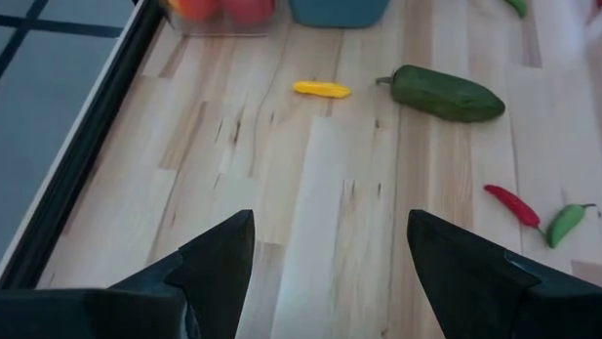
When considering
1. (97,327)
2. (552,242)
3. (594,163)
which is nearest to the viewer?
(97,327)

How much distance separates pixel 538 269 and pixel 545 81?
404mm

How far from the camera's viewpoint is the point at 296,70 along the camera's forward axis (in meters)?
0.385

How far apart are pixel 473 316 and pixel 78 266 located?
34.7 centimetres

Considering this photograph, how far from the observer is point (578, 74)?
0.369m

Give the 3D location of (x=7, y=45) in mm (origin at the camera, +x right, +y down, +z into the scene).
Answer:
(-1442, -608, 1552)

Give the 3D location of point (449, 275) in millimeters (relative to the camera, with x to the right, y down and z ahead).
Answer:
(38, 27, 81)

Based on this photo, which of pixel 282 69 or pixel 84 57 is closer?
pixel 282 69

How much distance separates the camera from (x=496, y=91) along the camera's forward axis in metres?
0.364

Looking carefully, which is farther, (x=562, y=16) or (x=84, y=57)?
(x=84, y=57)

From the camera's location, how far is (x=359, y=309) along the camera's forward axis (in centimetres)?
27.9

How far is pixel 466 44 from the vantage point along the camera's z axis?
393 millimetres

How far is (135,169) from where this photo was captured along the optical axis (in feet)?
1.115

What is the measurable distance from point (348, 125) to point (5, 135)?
5.421 ft

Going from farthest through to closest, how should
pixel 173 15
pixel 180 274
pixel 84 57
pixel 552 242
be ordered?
pixel 84 57
pixel 173 15
pixel 552 242
pixel 180 274

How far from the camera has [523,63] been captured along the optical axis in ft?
1.243

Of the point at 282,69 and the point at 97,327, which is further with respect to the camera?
the point at 282,69

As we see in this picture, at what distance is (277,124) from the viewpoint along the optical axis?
356mm

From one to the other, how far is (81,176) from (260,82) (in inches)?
8.67

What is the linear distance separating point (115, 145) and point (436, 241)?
0.365m

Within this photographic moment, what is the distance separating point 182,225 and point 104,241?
78 millimetres

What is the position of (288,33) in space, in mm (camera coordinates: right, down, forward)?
(-16, -175, 409)

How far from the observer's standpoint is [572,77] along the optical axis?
368 millimetres
